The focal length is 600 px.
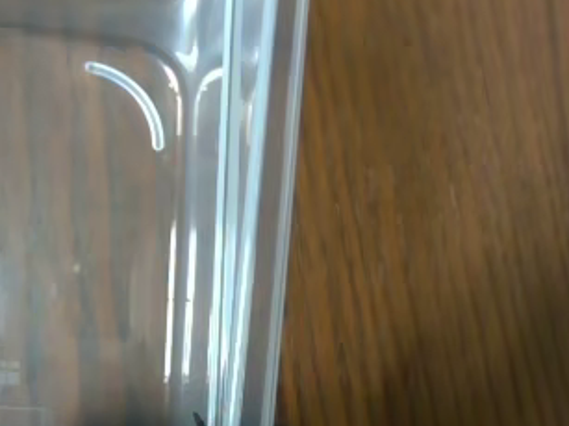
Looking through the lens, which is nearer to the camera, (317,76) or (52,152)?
(52,152)

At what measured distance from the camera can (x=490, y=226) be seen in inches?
7.49

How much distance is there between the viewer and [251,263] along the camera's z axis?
16.6 cm

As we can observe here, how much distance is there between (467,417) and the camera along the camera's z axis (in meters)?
0.181

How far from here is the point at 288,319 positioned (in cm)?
17.2

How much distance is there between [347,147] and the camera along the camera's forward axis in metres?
0.182

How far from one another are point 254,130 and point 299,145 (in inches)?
0.59

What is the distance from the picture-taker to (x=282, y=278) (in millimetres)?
170

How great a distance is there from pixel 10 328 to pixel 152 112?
7.0cm

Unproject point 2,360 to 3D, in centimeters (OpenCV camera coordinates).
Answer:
(-7.4, 3.8, 14.9)

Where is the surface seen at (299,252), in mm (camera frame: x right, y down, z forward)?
(4, 12, 175)

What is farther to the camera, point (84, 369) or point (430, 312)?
point (430, 312)

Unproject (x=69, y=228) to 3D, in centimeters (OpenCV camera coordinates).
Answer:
(-5.8, 0.4, 15.8)

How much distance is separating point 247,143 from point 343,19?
0.051m

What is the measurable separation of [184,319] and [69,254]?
35 mm

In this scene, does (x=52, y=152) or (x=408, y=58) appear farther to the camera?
(x=408, y=58)

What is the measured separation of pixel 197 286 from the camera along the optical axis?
0.163 meters

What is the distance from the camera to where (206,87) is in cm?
17.1

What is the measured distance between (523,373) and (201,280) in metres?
0.104

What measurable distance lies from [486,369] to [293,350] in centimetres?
6.1

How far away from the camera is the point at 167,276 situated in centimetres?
16.2
